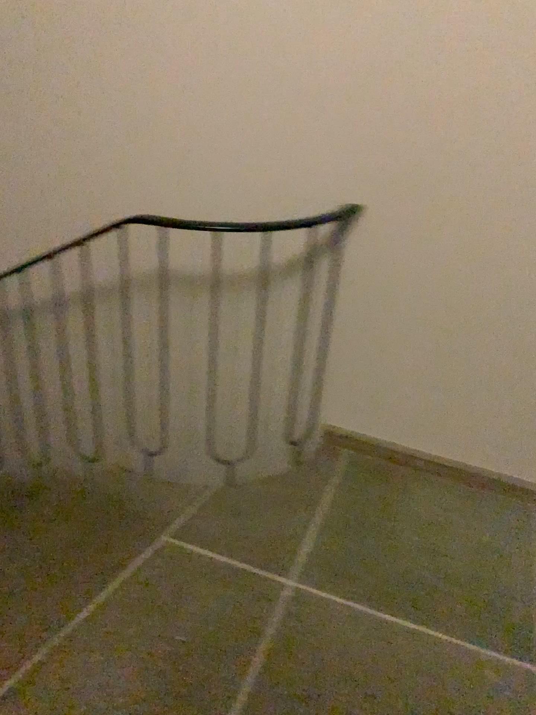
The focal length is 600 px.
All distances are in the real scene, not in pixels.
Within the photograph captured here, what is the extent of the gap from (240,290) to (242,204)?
0.32m

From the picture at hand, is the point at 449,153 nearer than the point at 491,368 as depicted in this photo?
Yes

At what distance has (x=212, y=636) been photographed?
1.52m

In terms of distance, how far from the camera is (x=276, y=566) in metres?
1.73

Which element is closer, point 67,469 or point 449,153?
point 449,153

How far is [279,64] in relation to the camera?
1.77 m

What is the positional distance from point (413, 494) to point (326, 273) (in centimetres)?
81

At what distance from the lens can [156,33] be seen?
1.86 metres

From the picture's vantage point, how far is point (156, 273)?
225cm

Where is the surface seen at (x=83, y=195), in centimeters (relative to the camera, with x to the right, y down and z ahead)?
(-68, -57, 222)

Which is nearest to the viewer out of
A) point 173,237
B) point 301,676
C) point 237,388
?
point 301,676

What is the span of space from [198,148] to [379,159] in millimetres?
605

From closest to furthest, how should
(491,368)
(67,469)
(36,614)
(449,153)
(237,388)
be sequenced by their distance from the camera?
1. (36,614)
2. (449,153)
3. (491,368)
4. (237,388)
5. (67,469)

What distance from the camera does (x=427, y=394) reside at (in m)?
2.08

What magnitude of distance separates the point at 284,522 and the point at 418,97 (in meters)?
1.33

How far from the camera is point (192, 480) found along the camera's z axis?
2.64 m

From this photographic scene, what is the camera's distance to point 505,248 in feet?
5.82

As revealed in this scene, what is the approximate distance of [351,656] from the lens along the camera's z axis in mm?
1501

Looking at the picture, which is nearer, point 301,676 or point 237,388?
point 301,676

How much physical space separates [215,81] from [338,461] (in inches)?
53.7

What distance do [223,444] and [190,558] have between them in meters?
0.79

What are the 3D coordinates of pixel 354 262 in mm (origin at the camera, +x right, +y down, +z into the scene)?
(289, -288, 1967)

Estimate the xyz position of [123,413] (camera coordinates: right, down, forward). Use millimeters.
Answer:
(-633, 279, 2615)
